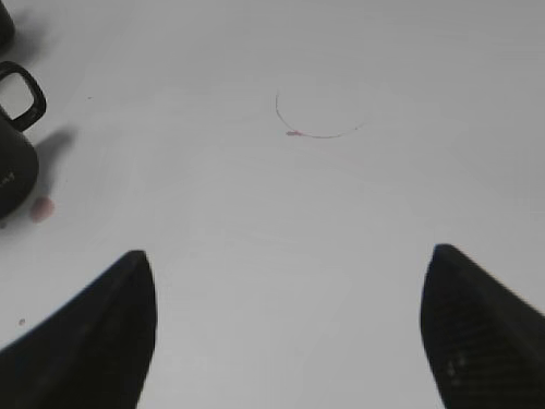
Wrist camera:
Query: depth from camera for the spot at column 384, row 400
[A] 30.8 cm [B] 63.4 cm
Result: A
Query: Please determine how far apart the spot at column 32, row 371 and the spot at column 436, row 407 are.
[A] 12.2 cm [B] 18.3 cm [C] 27.4 cm
Result: C
Query: The spot at column 110, row 241 and the spot at column 436, row 407: which is further from the camera?
[A] the spot at column 436, row 407 [B] the spot at column 110, row 241
Result: B
